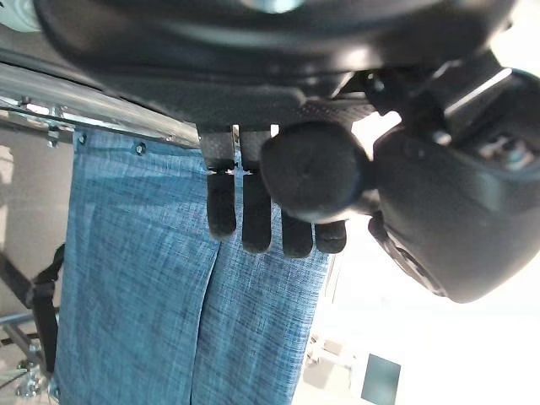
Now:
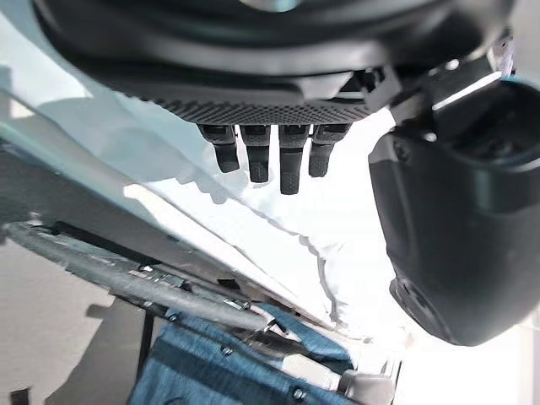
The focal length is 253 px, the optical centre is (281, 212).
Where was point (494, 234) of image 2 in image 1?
on the gripper
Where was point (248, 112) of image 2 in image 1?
on the gripper
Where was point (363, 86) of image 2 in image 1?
on the gripper
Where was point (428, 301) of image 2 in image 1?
on the gripper
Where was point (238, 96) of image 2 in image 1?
on the gripper
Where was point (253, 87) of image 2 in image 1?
on the gripper
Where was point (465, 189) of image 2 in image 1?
on the gripper
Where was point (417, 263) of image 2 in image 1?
on the gripper
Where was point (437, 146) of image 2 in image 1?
on the gripper
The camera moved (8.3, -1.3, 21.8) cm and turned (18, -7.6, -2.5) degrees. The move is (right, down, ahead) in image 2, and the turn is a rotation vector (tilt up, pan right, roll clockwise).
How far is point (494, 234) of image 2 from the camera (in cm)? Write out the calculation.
Same point in image 1: it moves with the camera, so can't triangulate
Estimated depth ≈ 6.2 cm
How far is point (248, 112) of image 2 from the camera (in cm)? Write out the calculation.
Same point in image 1: it moves with the camera, so can't triangulate
Estimated depth ≈ 7.7 cm
